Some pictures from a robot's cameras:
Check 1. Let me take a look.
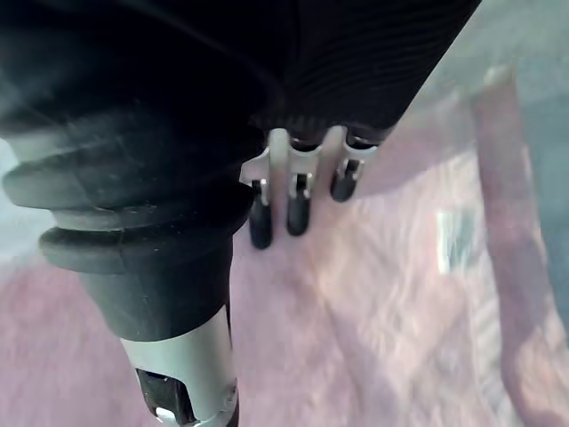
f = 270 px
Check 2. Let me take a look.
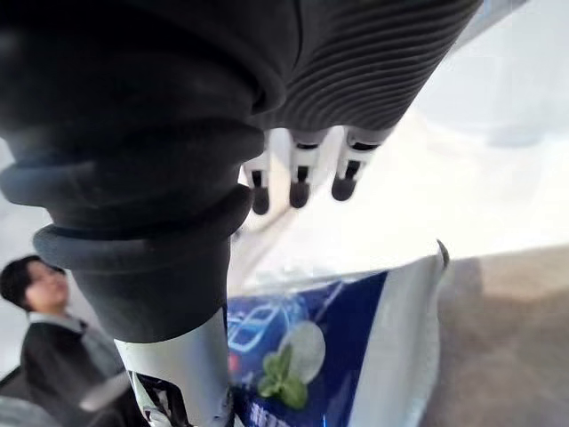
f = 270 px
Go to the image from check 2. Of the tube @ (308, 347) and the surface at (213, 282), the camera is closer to the surface at (213, 282).
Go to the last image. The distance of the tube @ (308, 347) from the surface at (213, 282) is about 6.2cm.
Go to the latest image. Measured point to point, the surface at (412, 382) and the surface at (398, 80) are 13.7cm apart.
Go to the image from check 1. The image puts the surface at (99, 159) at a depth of 4.6cm.
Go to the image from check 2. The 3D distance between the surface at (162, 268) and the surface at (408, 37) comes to 7.6cm.
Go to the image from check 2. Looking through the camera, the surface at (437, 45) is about 6.7cm away.
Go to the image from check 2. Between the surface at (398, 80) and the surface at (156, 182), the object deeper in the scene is the surface at (398, 80).
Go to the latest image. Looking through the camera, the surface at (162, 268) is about 5.9cm away.
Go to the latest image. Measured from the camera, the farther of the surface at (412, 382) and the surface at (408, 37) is the surface at (412, 382).
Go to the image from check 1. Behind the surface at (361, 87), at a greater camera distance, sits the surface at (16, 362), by 7.0cm.
